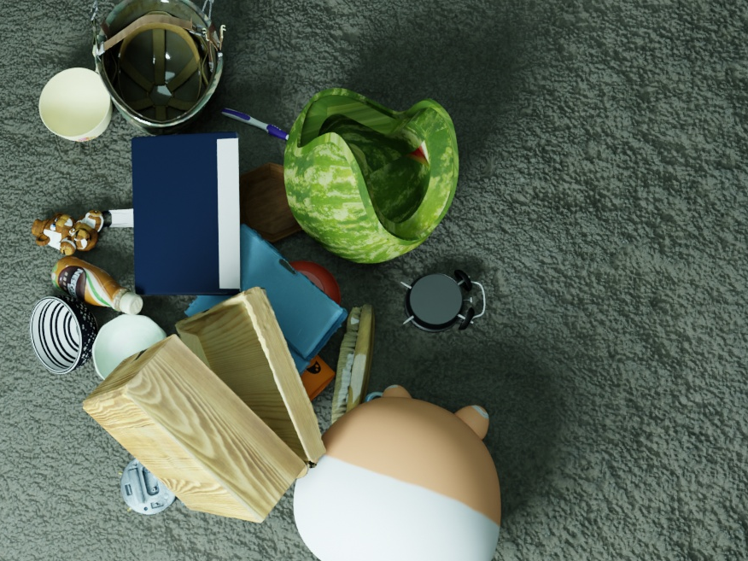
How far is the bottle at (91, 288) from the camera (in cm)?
121.2
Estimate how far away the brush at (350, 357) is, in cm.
116.1
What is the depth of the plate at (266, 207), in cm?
123.8
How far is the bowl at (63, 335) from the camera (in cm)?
122.1
